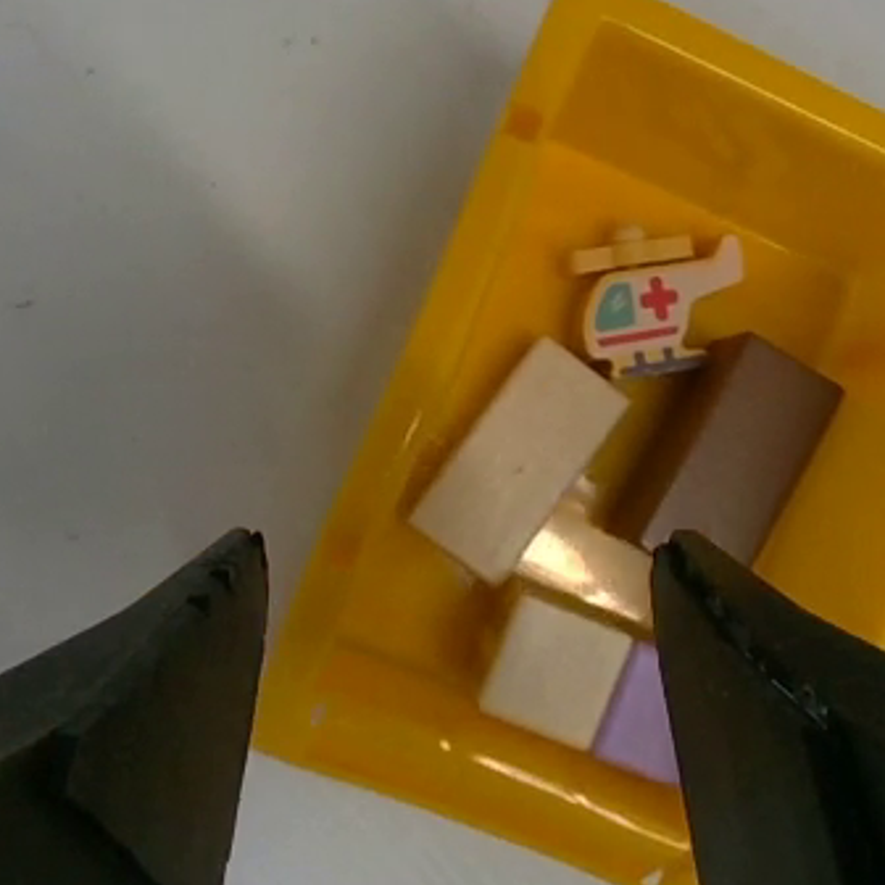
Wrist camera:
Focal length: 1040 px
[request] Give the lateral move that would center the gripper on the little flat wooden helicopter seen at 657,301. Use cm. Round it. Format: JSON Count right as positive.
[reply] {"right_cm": 5}
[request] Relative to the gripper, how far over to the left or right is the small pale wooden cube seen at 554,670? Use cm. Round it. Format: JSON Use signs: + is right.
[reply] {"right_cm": 2}
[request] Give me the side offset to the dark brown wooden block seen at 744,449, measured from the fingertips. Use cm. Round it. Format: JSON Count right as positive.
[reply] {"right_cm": 7}
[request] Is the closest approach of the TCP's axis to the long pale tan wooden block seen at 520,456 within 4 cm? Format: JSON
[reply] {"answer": false}
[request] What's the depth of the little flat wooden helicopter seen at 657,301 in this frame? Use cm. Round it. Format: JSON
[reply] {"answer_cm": 26}
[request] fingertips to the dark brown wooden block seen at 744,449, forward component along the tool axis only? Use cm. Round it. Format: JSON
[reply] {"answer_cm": 7}
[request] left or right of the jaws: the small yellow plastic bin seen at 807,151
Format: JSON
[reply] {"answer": "right"}
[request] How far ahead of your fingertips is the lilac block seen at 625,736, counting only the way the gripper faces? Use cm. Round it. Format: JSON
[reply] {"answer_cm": 2}
